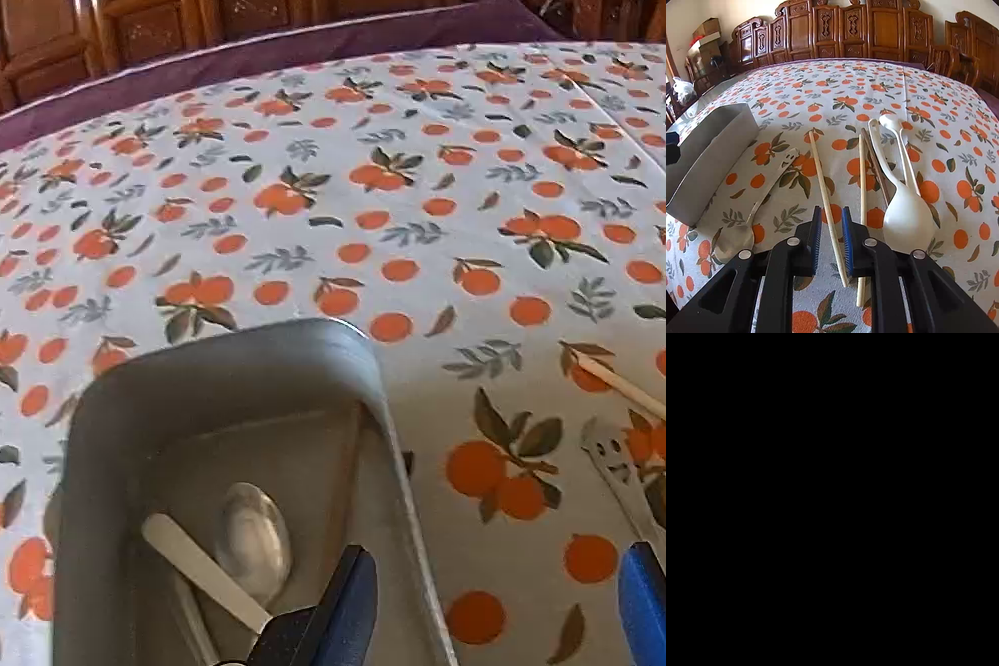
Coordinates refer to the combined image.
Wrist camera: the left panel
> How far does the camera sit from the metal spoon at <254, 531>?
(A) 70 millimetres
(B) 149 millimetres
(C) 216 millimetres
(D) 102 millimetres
(C)
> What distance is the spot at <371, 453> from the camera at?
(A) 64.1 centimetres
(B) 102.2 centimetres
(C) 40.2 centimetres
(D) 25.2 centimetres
(D)
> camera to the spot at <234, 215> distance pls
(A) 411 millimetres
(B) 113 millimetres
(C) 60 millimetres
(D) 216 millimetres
(A)
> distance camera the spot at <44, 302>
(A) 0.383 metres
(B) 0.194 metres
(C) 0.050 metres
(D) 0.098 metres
(A)
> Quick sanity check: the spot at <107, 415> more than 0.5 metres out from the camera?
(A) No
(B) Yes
(A)
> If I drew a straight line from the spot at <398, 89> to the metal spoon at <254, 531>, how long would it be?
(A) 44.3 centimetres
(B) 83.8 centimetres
(A)
